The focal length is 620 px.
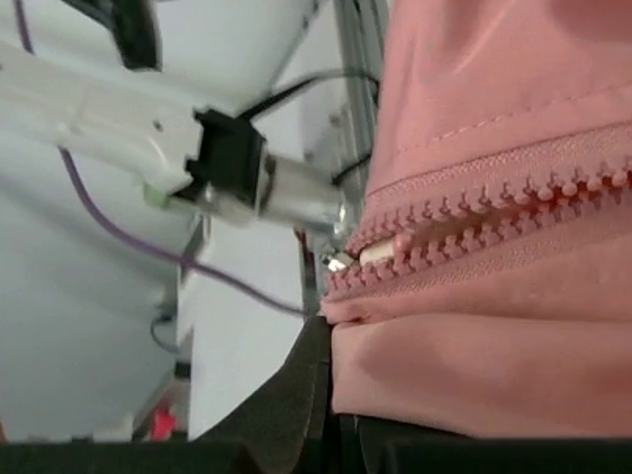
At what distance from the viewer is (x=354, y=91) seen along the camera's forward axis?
631 mm

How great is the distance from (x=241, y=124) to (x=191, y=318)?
1.817 feet

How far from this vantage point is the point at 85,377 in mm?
1730

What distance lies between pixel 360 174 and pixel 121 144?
0.707 ft

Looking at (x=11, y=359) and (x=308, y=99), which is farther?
(x=11, y=359)

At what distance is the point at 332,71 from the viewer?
69.1 centimetres

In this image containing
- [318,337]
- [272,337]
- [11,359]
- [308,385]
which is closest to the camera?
[308,385]

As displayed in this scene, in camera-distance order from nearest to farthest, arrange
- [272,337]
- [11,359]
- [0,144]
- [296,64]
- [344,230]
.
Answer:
[344,230] < [272,337] < [296,64] < [0,144] < [11,359]

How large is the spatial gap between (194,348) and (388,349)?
92.8 cm

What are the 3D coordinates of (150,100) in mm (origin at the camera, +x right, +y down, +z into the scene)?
(-135, -112, 514)

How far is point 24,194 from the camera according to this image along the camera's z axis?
1.117m

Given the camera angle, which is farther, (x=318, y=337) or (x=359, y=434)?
(x=318, y=337)

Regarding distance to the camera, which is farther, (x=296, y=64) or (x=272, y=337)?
(x=296, y=64)

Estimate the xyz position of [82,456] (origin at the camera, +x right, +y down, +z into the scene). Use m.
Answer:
(-0.013, 0.012, 0.034)

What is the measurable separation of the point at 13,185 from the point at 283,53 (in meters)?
0.546

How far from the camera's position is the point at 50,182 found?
1.096 meters

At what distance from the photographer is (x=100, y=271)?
1318 mm

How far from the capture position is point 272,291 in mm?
720

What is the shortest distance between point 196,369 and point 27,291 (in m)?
0.612

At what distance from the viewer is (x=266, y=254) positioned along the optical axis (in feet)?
2.507

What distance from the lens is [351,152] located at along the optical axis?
0.603 m

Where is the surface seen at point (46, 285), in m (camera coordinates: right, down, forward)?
(-0.580, 0.105, 1.348)

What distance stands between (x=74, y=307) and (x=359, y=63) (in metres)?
1.029
